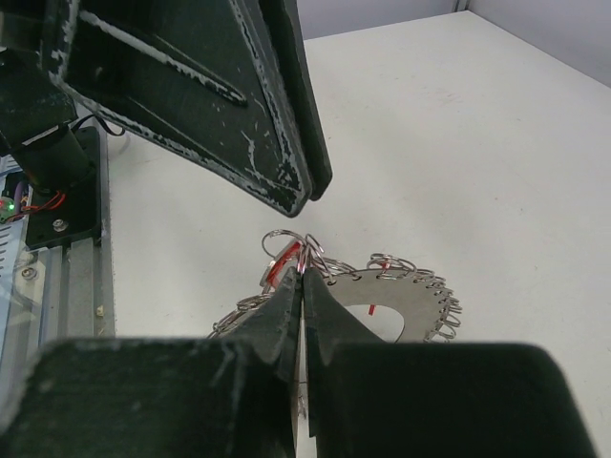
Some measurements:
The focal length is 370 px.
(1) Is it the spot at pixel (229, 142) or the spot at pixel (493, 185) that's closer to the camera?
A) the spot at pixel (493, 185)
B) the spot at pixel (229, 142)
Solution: B) the spot at pixel (229, 142)
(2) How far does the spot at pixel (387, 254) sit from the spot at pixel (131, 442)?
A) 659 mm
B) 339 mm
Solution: B) 339 mm
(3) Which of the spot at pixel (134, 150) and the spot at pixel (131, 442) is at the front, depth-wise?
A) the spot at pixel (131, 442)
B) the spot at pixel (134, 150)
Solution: A) the spot at pixel (131, 442)
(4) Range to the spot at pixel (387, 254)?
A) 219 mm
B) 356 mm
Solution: B) 356 mm
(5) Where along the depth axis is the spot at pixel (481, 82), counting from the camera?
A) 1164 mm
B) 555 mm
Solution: B) 555 mm
